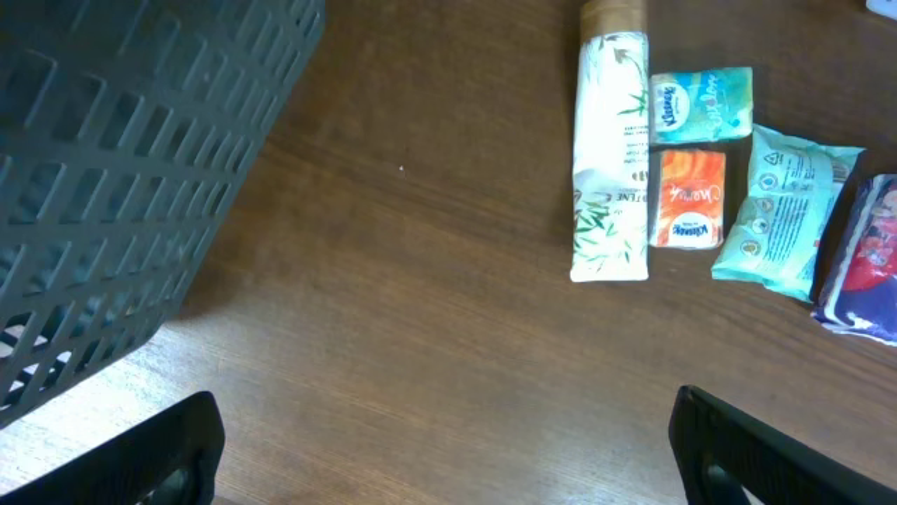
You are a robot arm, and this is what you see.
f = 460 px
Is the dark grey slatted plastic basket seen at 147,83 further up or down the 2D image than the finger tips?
The dark grey slatted plastic basket seen at 147,83 is further up in the 2D image.
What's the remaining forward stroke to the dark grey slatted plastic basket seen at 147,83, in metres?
0.140 m ahead.
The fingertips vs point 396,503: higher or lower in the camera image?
The fingertips are higher in the camera image.
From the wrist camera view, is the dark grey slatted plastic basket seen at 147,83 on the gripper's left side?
Yep.
